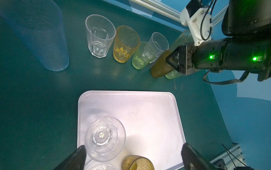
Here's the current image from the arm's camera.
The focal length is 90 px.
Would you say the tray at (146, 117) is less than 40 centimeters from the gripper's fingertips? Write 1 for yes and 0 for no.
1
